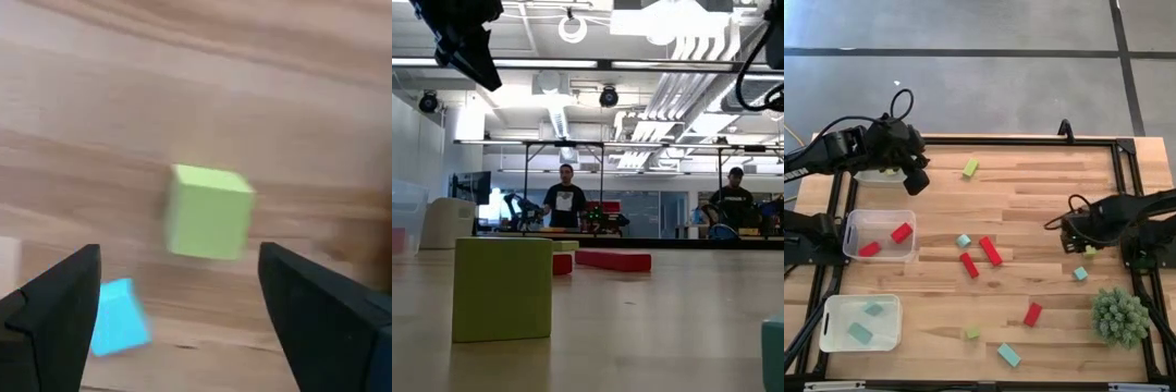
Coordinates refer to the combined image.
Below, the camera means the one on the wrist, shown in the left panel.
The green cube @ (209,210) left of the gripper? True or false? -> False.
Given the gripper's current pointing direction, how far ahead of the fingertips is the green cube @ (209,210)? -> 3.1 cm.
